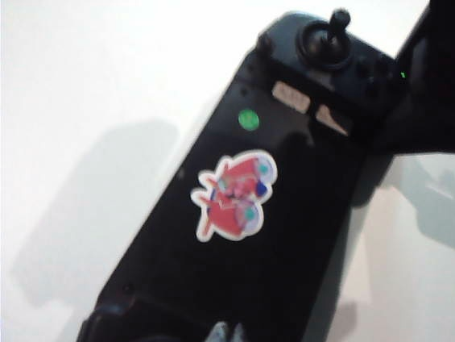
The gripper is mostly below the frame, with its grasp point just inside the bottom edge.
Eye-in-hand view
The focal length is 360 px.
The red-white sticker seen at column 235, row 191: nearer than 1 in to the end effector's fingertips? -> No.
